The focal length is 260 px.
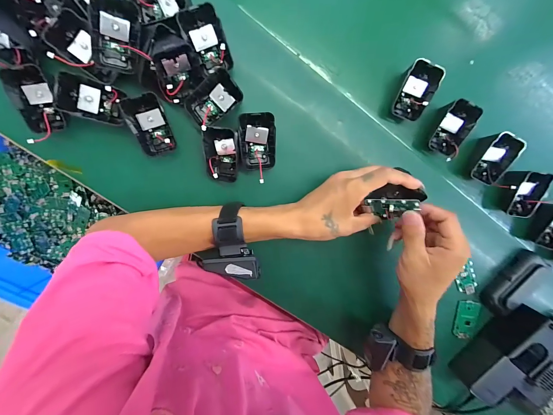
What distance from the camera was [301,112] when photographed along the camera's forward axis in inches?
13.64

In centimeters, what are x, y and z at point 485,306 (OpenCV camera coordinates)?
(34.1, 16.0, 41.9)

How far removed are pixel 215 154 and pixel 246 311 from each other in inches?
10.44

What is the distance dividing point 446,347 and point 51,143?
663 millimetres

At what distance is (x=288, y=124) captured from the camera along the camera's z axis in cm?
34.9

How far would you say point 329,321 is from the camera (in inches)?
15.83

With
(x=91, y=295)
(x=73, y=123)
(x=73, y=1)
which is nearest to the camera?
(x=91, y=295)

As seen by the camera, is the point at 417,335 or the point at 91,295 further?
the point at 417,335

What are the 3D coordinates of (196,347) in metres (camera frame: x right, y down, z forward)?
(-0.101, 0.177, 0.325)

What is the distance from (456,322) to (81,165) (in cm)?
60.2

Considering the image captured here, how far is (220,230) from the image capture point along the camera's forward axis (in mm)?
294

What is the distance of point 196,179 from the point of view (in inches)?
13.90

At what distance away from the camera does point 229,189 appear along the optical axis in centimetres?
35.9

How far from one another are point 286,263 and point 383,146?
0.229 m

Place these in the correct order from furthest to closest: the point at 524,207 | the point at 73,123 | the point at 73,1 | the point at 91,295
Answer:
the point at 524,207, the point at 73,123, the point at 73,1, the point at 91,295

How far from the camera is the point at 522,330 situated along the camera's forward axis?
0.408 m

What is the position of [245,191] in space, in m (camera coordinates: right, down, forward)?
(-0.044, -0.023, 0.359)

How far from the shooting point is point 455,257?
0.279 meters

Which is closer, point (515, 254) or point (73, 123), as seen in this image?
point (73, 123)

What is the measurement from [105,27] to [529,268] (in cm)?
65.8

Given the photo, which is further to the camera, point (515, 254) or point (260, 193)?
point (515, 254)

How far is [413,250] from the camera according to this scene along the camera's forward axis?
294 mm

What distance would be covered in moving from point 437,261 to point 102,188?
41.9 cm
